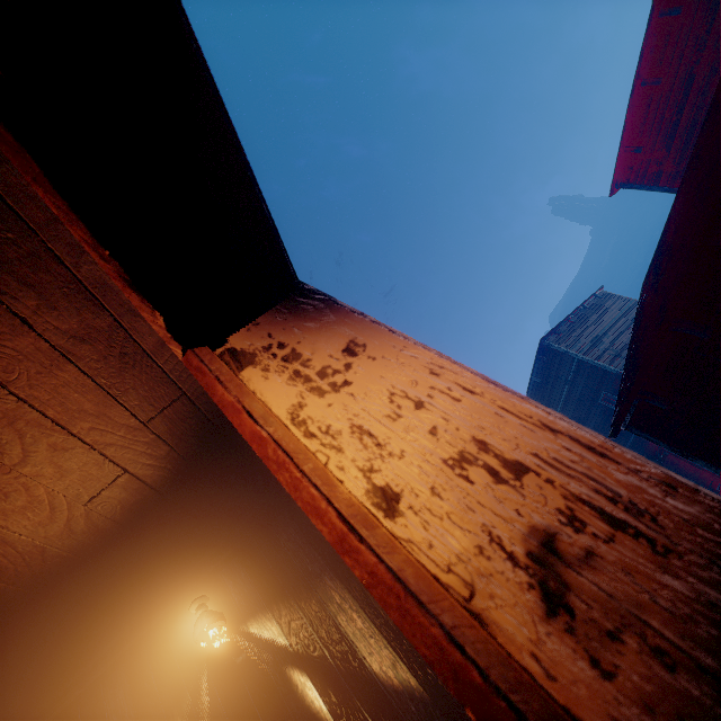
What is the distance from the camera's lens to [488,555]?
1.23 feet

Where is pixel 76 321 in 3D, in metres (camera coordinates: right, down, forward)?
(-1.64, -0.22, 2.07)

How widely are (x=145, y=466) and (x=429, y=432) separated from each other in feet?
9.66

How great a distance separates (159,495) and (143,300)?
288 centimetres

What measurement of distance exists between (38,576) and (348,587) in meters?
2.33

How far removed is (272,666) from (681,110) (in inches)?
614

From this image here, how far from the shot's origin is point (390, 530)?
42 cm

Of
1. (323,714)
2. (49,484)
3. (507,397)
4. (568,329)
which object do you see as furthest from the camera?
(568,329)

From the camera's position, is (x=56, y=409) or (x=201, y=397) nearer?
(x=56, y=409)

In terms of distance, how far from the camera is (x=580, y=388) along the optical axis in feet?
69.9

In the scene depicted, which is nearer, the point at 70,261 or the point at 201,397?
the point at 70,261

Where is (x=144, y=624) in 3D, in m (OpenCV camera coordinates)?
(-2.00, 2.44, 3.33)

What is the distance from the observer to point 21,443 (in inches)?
84.7

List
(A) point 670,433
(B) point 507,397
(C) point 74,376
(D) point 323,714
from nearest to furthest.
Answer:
(B) point 507,397
(C) point 74,376
(D) point 323,714
(A) point 670,433

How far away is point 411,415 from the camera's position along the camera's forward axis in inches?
20.4

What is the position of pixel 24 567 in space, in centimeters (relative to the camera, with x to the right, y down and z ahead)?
(-231, 142, 247)

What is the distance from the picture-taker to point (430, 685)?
2.64m

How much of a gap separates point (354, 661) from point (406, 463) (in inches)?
128

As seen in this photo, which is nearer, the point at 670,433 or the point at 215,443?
the point at 215,443

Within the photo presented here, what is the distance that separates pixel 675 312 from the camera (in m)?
5.34

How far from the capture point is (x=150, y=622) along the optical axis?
330 cm

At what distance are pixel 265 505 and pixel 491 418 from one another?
12.6 feet

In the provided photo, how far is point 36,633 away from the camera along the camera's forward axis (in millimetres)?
2748
